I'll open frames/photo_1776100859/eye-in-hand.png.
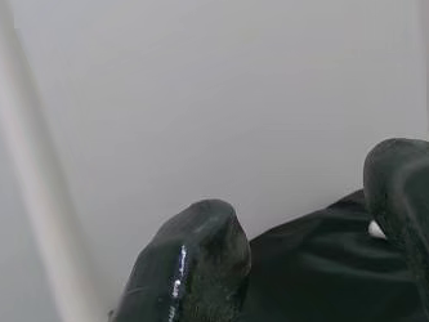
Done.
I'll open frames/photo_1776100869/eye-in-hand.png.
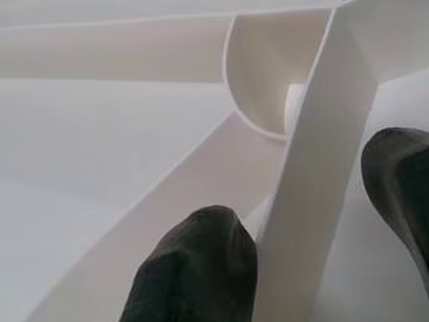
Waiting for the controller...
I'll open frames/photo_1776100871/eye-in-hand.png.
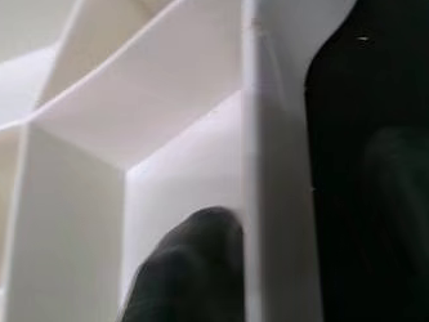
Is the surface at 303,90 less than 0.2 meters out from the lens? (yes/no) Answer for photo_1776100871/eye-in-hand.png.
Yes.

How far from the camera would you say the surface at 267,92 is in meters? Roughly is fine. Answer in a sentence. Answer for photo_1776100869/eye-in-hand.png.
The scene depth at the surface at 267,92 is 0.15 meters.

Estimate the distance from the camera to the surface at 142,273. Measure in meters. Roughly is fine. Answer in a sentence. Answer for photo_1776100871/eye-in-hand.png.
Along the camera's viewing axis, the surface at 142,273 is 0.09 meters out.

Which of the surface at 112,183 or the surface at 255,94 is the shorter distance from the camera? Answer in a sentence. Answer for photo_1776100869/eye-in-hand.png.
Depth-wise, of the surface at 112,183 and the surface at 255,94, the nearer is the surface at 255,94.

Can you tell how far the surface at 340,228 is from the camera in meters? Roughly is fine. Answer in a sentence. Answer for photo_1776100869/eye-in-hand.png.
Along the camera's viewing axis, the surface at 340,228 is 0.13 meters out.

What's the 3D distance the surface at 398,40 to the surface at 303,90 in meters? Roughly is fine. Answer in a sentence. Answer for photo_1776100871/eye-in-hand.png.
The surface at 303,90 lies at a distance from the surface at 398,40 of about 0.03 meters.

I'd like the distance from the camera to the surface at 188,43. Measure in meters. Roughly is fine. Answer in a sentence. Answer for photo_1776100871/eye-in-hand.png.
The surface at 188,43 has a depth from the camera of 0.13 meters.

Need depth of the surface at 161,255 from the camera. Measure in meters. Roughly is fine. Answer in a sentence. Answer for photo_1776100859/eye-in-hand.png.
The z-distance from the camera to the surface at 161,255 is 0.07 meters.

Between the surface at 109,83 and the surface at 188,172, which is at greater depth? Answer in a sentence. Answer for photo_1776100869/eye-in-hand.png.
Out of the surface at 109,83 and the surface at 188,172, the one further from the camera is the surface at 109,83.

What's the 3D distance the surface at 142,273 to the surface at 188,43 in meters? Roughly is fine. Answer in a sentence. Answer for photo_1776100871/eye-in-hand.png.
The actual distance between the surface at 142,273 and the surface at 188,43 is close to 0.06 meters.

